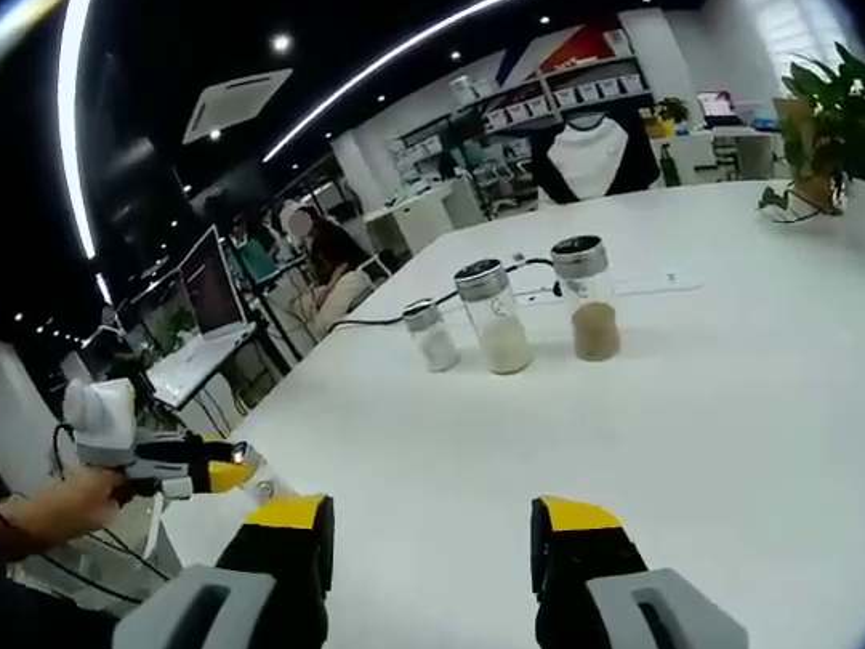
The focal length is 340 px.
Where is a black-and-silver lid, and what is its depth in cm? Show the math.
Location: (479, 281)
Edge pixels: (458, 292), (503, 269)
Apparent size = √((503 − 458)² + (292 − 269)²) = 51 px
Actual size ≈ 5.0 cm
Depth = focal length × actual size / apparent size = 340 × 5.0 / 51 = 33.3 cm
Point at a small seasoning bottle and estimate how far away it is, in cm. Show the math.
Location: (423, 318)
Edge pixels: (415, 302), (448, 368)
Apparent size = √((448 − 415)² + (368 − 302)²) = 74 px
Actual size ≈ 9.4 cm
Depth = focal length × actual size / apparent size = 340 × 9.4 / 74 = 43.2 cm
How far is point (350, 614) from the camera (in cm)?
19.9
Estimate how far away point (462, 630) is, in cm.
16.5
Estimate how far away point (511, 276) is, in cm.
60.9
